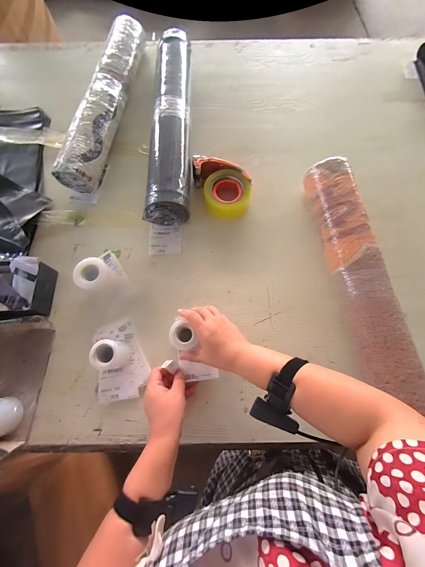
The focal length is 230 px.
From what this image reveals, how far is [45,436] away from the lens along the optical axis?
43.1cm

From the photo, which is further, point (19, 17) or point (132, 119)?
point (19, 17)

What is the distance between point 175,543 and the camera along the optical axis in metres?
0.223

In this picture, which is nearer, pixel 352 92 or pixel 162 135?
pixel 162 135

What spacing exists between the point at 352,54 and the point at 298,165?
497 millimetres

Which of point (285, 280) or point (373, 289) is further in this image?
point (285, 280)

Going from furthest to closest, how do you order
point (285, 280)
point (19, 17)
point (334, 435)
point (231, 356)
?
point (19, 17) > point (285, 280) > point (231, 356) > point (334, 435)

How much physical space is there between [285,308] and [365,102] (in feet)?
2.335

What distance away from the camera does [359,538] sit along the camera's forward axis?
0.177 meters

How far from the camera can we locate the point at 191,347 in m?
0.423

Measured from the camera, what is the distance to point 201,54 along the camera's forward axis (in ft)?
2.447

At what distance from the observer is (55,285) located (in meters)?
0.517

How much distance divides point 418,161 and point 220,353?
2.472 ft

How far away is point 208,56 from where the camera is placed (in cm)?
74.6

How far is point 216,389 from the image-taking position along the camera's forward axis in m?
0.458

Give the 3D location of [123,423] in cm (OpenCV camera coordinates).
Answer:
(-17.0, 26.9, 44.0)

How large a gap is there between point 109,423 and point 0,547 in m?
1.052

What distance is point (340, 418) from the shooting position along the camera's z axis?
28.8 centimetres

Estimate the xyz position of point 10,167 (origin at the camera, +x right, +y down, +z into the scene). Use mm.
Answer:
(-522, -301, 594)

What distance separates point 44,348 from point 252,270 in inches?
18.66

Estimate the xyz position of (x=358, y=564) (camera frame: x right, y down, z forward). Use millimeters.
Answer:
(102, 196, 160)

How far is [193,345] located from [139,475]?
0.650 feet

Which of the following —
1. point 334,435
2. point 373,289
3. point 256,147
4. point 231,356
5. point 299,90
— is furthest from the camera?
point 299,90
